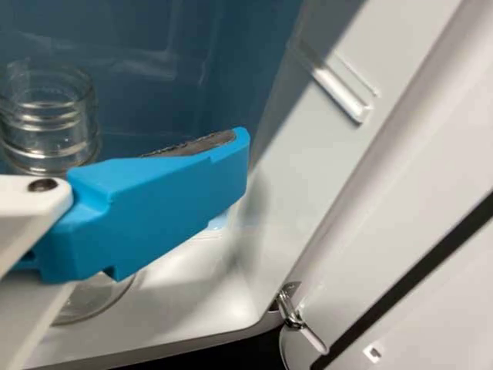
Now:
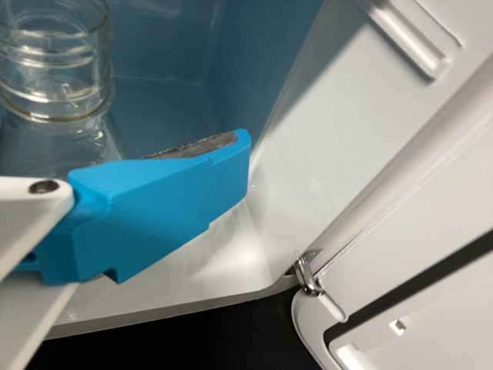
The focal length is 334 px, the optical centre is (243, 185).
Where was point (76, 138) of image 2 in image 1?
hidden
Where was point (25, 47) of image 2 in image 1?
[26, 116]
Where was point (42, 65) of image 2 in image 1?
[40, 129]
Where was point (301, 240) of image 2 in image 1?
[279, 273]
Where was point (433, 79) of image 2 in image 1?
[360, 123]
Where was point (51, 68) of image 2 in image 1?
[47, 130]
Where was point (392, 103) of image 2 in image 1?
[335, 144]
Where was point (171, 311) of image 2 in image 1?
[160, 350]
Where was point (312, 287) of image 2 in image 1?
[294, 321]
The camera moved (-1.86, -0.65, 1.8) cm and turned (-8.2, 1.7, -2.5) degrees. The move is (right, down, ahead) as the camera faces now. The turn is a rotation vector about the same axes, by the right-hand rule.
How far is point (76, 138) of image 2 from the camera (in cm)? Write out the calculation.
In image 1: hidden, so can't triangulate
Estimated depth ≈ 11.6 cm
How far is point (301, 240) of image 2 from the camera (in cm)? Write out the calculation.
In image 1: (279, 273)
Lens distortion: small
Corrected for the turn = (279, 273) rotated by (8.2, -1.7, 2.5) degrees = (265, 224)
Shift in x = 265 - 301 = -36 px
Pixels from centre = 265 - 243 = 22 px
Depth = (focal length × move right - pixels from centre × move ahead) / shift = (334 × (-1.86) - 22 × 1.8) / (-36) = (-621.24 - 39.6) / (-36) = -660.84 / (-36) = 18.4 cm
